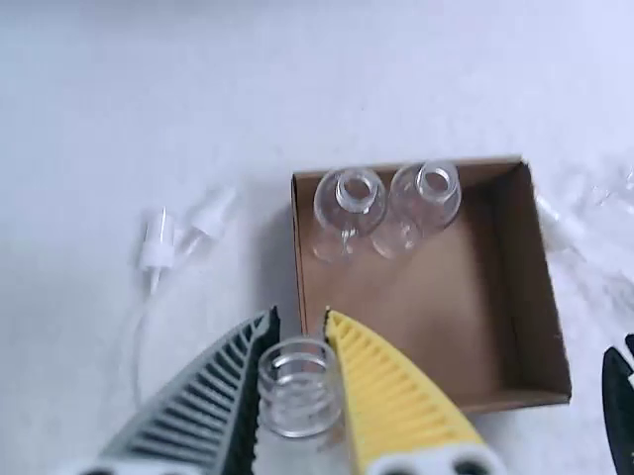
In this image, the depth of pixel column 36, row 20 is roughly thirty-five centimetres.
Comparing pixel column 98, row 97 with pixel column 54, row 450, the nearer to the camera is pixel column 54, row 450.
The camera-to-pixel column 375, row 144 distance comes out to thirty-five centimetres.
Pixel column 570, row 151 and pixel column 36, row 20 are forty-three centimetres apart.
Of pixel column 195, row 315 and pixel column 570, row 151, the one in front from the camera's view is pixel column 195, row 315.
